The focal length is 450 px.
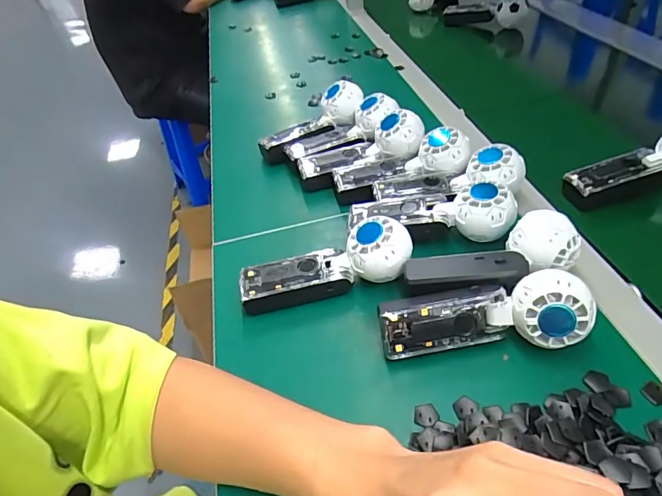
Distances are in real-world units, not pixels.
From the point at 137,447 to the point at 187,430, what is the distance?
0.05 m

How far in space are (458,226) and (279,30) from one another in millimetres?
978

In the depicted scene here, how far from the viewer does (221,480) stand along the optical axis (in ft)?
1.01

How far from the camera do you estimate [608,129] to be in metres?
1.37

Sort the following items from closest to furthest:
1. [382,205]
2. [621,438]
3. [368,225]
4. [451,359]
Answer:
[621,438] < [451,359] < [368,225] < [382,205]

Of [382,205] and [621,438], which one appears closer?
[621,438]

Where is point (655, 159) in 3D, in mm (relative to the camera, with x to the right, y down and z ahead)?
(364, -99, 488)

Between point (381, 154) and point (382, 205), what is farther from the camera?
point (381, 154)

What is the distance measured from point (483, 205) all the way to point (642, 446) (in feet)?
0.76

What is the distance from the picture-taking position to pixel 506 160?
1.548 ft

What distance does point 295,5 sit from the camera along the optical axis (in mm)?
1125

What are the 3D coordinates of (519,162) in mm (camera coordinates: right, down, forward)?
(208, -94, 485)

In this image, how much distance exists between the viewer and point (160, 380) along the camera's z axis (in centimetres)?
33.7

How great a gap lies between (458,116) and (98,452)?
2.016ft

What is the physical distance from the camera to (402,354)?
376mm

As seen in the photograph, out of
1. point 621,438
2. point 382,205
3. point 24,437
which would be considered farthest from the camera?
point 382,205

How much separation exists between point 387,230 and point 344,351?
4.64 inches

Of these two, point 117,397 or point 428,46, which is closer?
point 117,397

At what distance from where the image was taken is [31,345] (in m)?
0.29

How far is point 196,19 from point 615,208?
118.2 centimetres

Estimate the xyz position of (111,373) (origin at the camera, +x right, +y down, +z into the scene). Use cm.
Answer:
(-15.7, 9.0, 33.0)

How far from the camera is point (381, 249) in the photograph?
1.348ft

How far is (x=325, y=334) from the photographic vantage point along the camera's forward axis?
42.3cm
